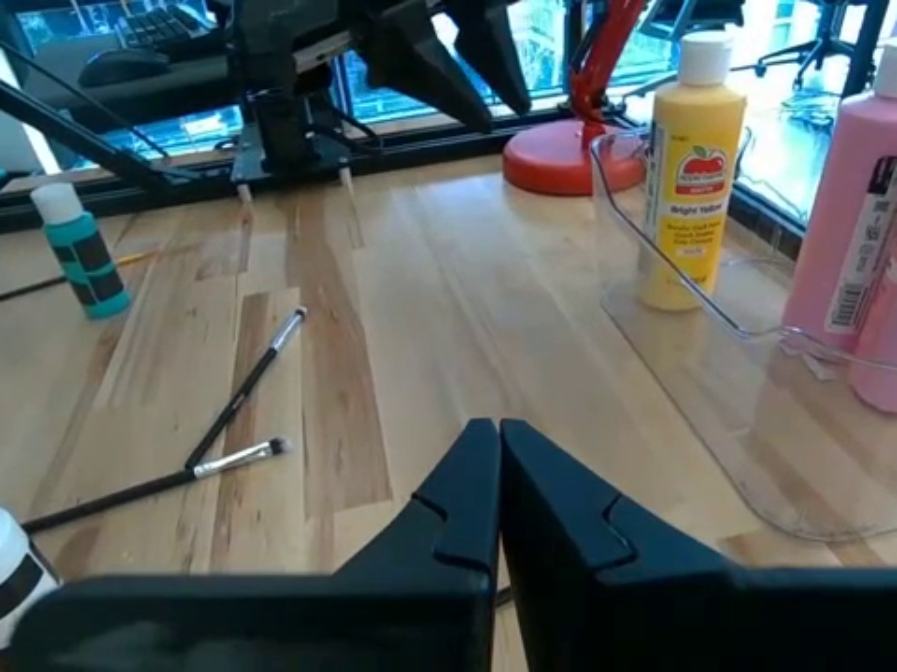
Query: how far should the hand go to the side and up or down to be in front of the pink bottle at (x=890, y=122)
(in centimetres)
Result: Right by 19.2 cm / up by 5.1 cm.
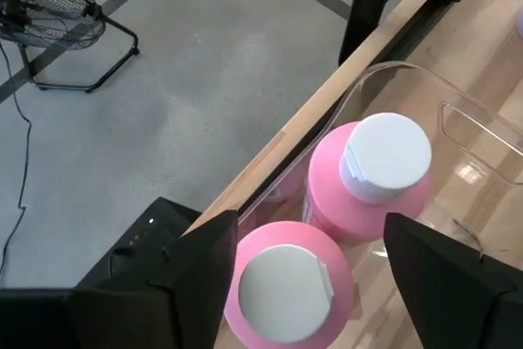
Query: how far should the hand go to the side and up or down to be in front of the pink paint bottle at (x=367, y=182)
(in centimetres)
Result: Right by 1.6 cm / up by 2.0 cm.
